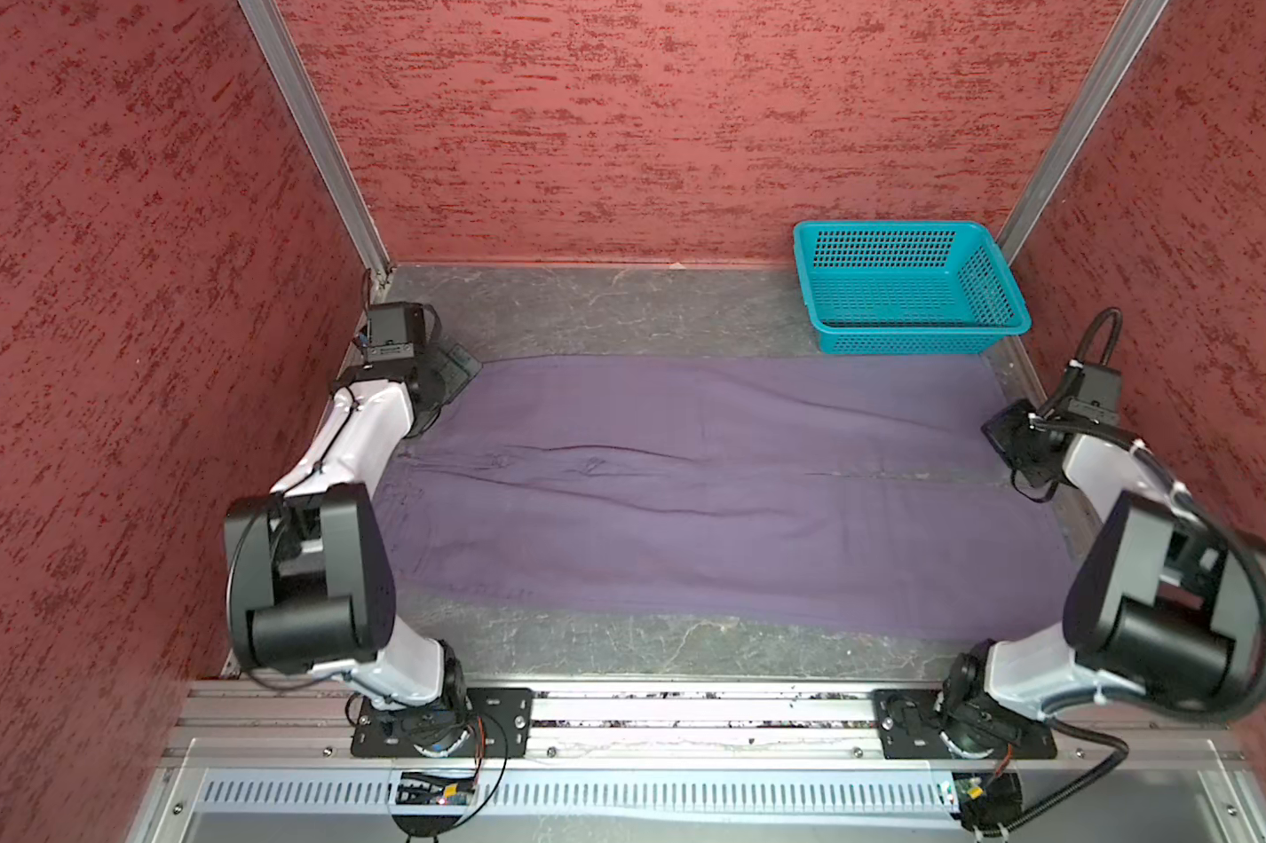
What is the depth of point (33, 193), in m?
0.575
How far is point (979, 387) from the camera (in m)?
1.077
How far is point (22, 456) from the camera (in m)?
0.567
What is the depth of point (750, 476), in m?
0.963
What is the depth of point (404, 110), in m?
1.017
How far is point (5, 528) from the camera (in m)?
0.554
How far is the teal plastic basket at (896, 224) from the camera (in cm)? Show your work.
True size ≈ 37.1 cm
Edges: (795, 224), (998, 225)
Apparent size = √((998 - 795)² + (225 - 224)²) = 203 px
Focal length ≈ 640 px
Depth = focal length · true size / apparent size = 640 · 37.1 / 203 = 117.0 cm
